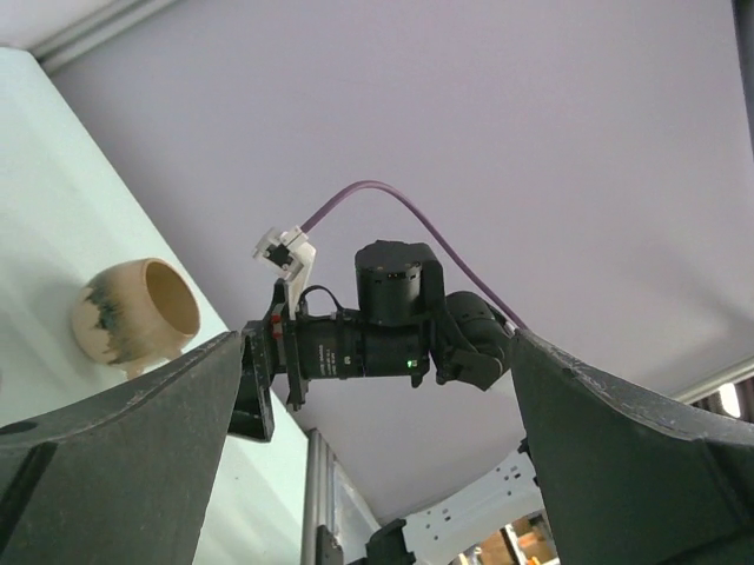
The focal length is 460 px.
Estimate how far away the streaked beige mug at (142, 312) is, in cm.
41.5
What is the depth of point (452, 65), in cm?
68.5
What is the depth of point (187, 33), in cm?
62.8
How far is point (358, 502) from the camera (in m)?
0.926
